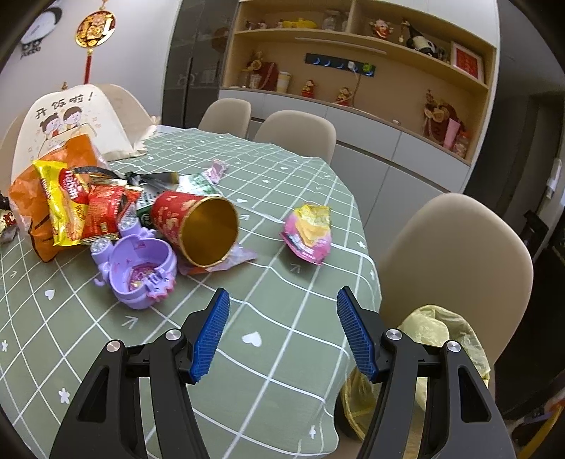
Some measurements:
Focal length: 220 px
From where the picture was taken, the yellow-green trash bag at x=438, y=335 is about 22 cm away.
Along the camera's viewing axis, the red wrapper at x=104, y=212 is 15 cm out.
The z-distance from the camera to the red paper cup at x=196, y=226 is 19 cm.
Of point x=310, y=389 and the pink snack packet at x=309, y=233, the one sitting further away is the pink snack packet at x=309, y=233.
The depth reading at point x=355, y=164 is 109 cm.
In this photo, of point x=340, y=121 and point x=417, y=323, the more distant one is point x=340, y=121.
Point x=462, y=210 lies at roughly 34 cm from the camera.
